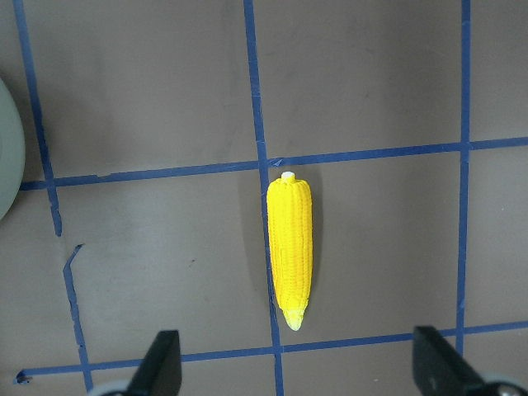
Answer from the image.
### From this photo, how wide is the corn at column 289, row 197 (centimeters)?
4.6 cm

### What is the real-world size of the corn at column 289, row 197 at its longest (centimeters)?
18.9 cm

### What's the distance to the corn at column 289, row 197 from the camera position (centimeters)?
40.2 cm

